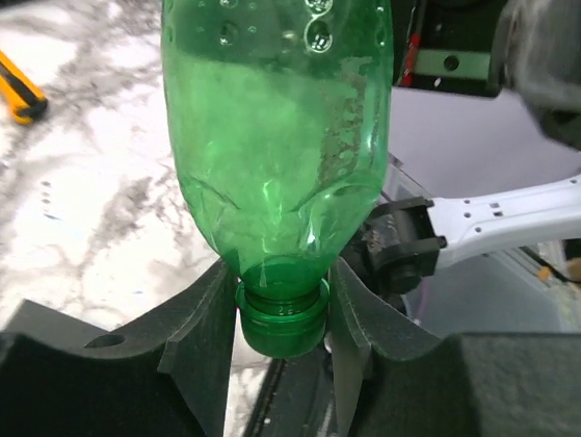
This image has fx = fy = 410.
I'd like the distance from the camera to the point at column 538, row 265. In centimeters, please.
84.8 cm.
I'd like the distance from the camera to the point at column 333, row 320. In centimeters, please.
11.8 cm.
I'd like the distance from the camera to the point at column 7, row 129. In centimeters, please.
39.2 cm.
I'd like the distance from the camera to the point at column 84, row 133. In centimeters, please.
43.4 cm.
